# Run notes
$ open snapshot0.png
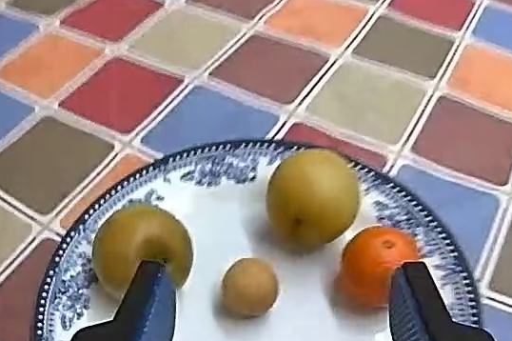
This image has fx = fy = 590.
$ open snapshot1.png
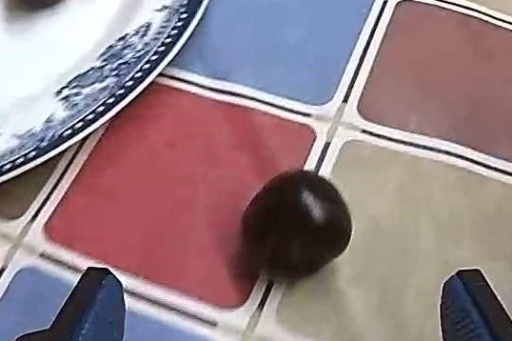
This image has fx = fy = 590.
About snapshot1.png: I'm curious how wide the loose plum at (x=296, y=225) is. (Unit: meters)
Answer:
Roughly 0.028 m.
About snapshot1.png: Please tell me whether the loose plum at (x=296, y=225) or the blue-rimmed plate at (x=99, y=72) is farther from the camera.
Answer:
The blue-rimmed plate is further.
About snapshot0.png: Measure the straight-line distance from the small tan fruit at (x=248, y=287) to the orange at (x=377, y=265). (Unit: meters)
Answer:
Roughly 0.062 m in a straight line.
